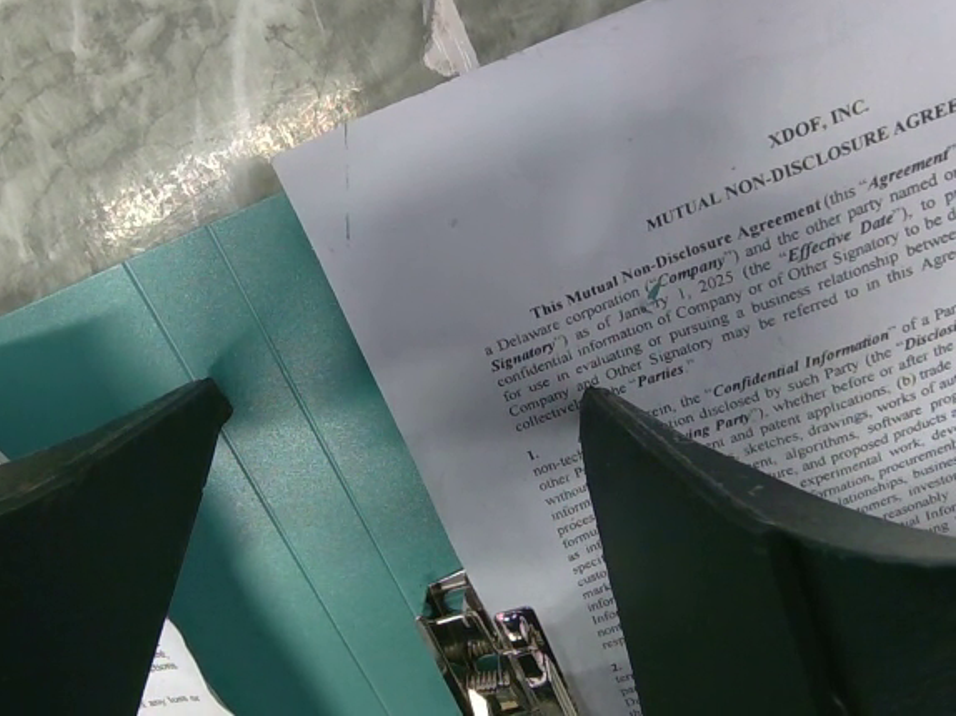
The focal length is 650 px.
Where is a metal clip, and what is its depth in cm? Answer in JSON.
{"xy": [498, 666], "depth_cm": 17.3}
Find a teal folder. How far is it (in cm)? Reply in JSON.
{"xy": [317, 545], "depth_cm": 16.4}
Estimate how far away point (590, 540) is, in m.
0.161
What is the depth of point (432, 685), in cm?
17.8
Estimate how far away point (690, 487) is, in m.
0.088
